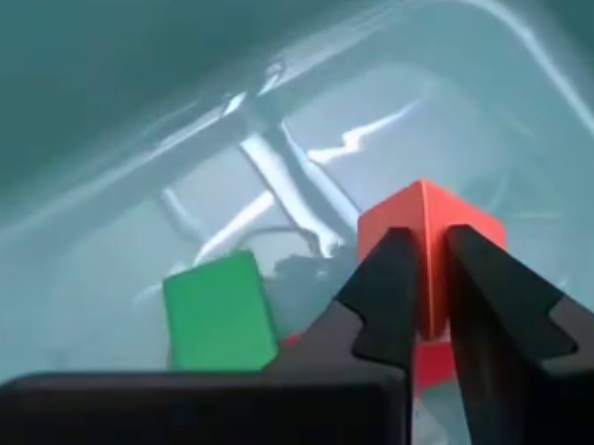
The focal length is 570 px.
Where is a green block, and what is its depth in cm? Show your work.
Position in the image: (219, 324)
Opposite edges: (168, 330), (266, 306)
Size in pixels = sqrt((266 - 168)^2 + (330 - 306)^2) = 101 px
Actual size ≈ 2.9 cm
Depth = focal length * actual size / size in pixels = 570 * 2.9 / 101 = 16.4 cm
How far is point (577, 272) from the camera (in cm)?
19.5
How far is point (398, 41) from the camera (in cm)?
20.7
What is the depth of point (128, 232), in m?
0.183
